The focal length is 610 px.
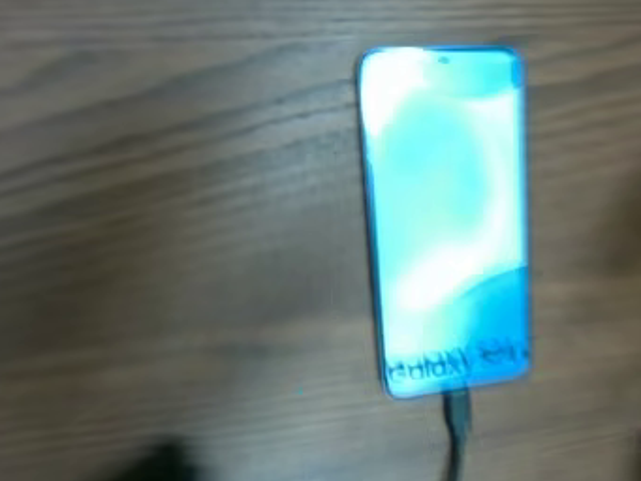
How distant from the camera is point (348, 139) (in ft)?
0.90

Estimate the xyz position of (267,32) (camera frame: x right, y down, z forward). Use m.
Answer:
(-0.021, -0.087, 0.263)

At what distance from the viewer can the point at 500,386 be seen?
300mm

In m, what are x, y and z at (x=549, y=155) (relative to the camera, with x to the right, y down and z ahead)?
(0.112, -0.042, 0.287)

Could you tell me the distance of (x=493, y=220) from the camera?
0.913ft

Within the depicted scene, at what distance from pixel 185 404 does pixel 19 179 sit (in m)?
0.11

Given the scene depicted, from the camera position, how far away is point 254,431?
0.939 ft

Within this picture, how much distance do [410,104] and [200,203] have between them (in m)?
0.10

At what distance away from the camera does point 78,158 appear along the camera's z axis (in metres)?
0.26

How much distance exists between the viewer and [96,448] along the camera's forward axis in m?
0.28

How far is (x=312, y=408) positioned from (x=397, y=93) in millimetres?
149

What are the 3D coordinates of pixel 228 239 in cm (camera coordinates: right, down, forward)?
(-3.8, 0.0, 27.3)

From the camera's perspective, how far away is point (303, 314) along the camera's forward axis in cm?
28.2

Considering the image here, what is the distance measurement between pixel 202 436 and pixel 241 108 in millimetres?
146

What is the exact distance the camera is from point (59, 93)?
258mm

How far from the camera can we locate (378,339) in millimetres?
284

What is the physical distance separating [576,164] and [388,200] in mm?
100

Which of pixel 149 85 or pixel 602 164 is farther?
pixel 602 164

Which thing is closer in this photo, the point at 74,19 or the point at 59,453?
the point at 74,19

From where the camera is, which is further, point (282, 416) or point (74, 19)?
point (282, 416)
